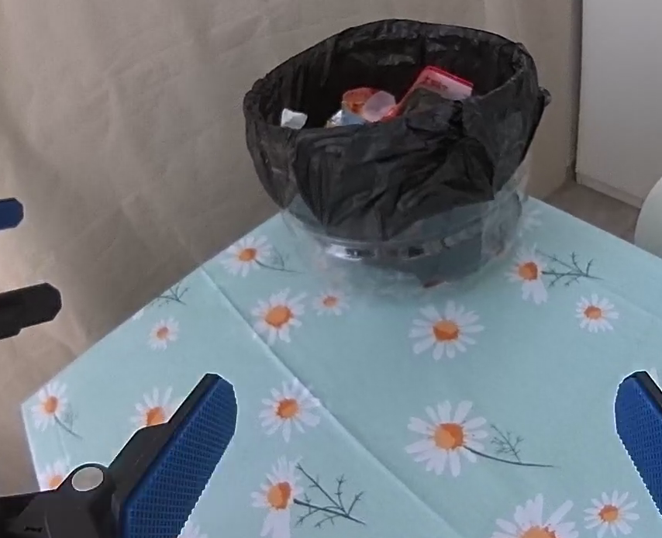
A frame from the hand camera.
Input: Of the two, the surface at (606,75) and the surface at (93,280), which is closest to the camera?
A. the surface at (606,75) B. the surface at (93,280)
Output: B. the surface at (93,280)
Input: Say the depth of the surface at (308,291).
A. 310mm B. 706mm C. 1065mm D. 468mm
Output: D. 468mm
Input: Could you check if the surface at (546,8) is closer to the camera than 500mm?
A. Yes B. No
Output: B. No
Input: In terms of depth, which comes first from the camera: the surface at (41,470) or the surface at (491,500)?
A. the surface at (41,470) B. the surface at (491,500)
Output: B. the surface at (491,500)
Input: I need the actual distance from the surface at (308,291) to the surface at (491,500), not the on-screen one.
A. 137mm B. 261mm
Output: B. 261mm
